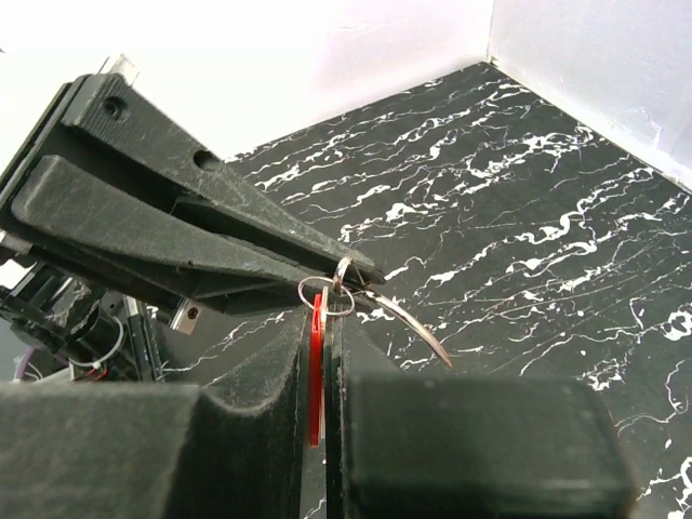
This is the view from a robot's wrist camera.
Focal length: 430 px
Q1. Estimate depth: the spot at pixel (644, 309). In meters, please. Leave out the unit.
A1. 0.464

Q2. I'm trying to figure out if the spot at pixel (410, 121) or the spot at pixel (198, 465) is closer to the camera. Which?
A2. spot at pixel (198, 465)

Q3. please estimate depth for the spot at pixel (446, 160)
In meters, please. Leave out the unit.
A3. 0.648

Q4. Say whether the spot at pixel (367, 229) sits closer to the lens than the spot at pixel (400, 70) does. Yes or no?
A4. yes

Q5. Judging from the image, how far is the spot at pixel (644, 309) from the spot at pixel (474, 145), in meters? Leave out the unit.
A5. 0.335

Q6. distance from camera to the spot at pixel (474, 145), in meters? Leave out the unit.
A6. 0.663

